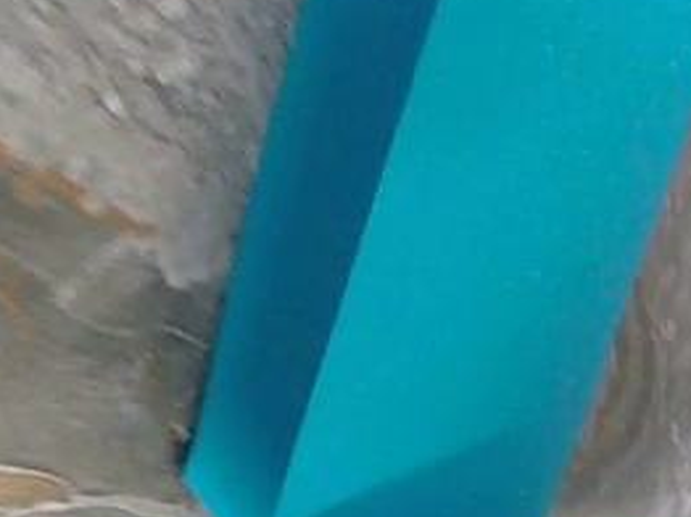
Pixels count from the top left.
**Is the point at x=365, y=228 less than 0.2 m from the camera? (yes/no)**
yes

**What distance separates the point at x=14, y=302 from the camera? Round it. Tell me briefly.**
0.12 m.

**Can you tell how far the point at x=404, y=122 is from the camera? Round it. Tell me briefly.**
It's 0.13 m away.

**What's the 3D distance the point at x=212, y=444 to the point at x=418, y=167? Round it. Tell me briefly.**
Around 0.05 m, point to point.

**Give me the range from the camera to the point at x=418, y=167. Round it. Tell me briefly.**
Roughly 0.14 m.

**Report the depth value at the point at x=72, y=354. Round it. Tell me briefly.**
0.13 m from the camera.

**What is the depth value of the point at x=212, y=444? Round it. Tell me briefly.**
Around 0.15 m.

